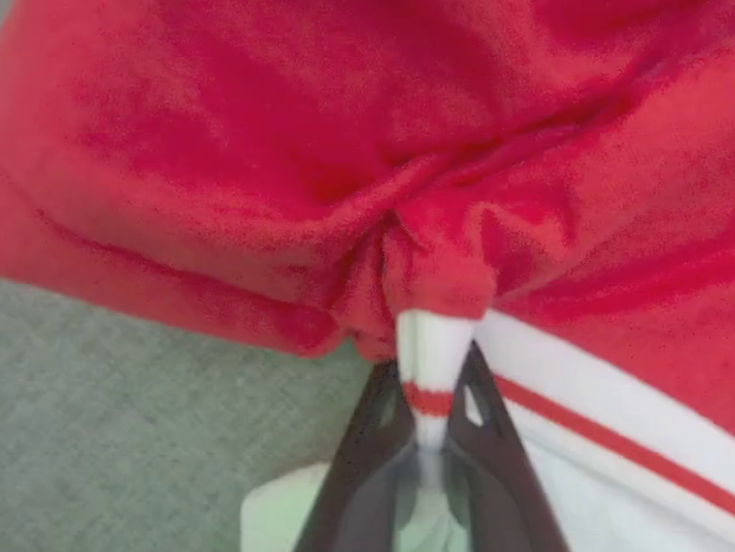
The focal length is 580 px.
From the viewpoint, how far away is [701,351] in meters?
0.10

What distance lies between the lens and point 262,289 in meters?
0.09

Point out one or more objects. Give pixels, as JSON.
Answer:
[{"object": "garment", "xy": [720, 200]}]

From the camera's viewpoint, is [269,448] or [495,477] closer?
[495,477]

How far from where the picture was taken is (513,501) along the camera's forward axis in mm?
65

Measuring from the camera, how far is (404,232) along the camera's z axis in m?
0.09

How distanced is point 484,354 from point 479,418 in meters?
0.02

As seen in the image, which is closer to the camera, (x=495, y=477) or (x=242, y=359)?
(x=495, y=477)

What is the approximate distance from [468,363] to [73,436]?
7.0 centimetres

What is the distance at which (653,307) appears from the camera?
0.338 ft

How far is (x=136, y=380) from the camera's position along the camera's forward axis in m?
0.10

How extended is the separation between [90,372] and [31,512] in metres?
0.03

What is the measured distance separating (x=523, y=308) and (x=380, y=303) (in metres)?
0.03

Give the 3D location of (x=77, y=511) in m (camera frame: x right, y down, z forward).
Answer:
(-0.051, 0.041, 0.101)

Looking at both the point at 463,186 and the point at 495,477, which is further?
the point at 463,186

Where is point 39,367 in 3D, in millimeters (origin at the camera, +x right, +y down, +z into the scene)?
(-57, 16, 103)

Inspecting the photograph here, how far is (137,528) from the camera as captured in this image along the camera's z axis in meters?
0.10

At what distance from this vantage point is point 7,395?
10.3 cm
